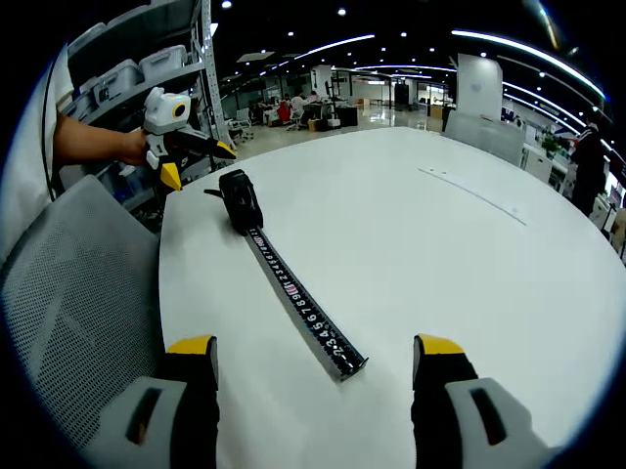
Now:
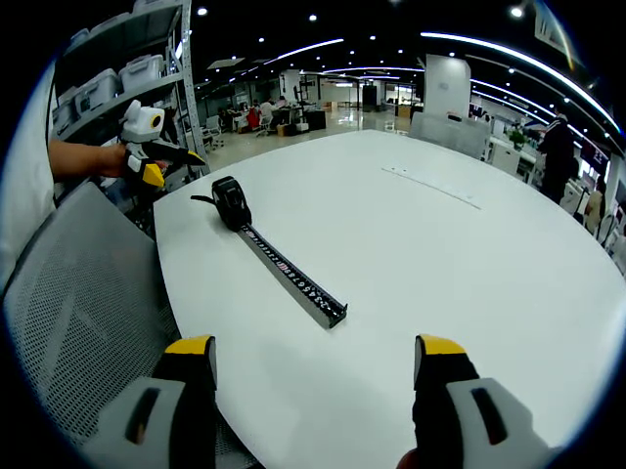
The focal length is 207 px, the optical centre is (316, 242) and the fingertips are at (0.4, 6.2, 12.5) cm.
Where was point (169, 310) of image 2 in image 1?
[158, 316]
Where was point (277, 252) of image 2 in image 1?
[282, 262]
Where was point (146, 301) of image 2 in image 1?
[136, 306]
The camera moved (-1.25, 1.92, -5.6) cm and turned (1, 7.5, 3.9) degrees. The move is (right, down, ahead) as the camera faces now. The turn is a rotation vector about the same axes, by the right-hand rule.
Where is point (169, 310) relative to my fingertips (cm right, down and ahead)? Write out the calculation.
Match in image 1: (158, 316)
Lens distortion: too large to triangulate
Estimated depth: about 25.0 cm
Right of the camera: about -22.9 cm
Down from the camera: about 10.6 cm
From the fingertips = (right, down, depth) - fingertips = (-22.9, 10.6, 25.0) - (0.4, 6.2, 12.5) = (-23.3, 4.4, 12.5) cm
Between the fingers? no
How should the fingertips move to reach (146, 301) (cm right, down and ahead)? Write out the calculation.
Match in image 1: (136, 306)
Lens distortion: too large to triangulate
Estimated depth: about 21.1 cm
Right of the camera: about -24.3 cm
Down from the camera: about 8.4 cm
From the fingertips = (right, down, depth) - fingertips = (-24.3, 8.4, 21.1) - (0.4, 6.2, 12.5) = (-24.7, 2.2, 8.6) cm
Between the fingers? no
